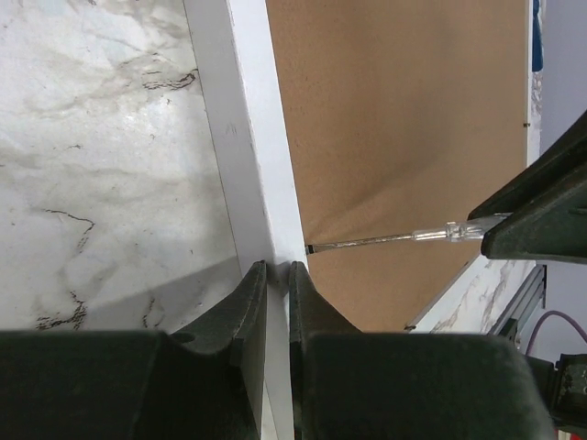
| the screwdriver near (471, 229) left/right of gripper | Right |
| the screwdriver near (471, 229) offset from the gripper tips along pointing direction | 21 millimeters |
